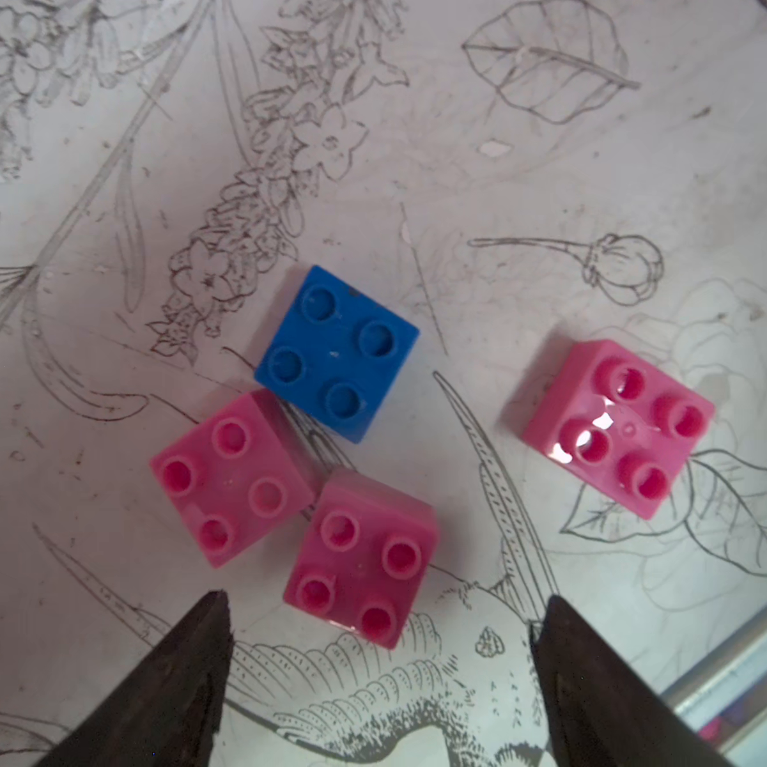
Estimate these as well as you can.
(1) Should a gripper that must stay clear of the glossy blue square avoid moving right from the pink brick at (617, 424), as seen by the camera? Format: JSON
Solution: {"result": "no"}
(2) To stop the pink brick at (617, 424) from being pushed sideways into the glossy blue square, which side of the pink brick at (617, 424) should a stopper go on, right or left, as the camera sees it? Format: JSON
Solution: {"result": "left"}
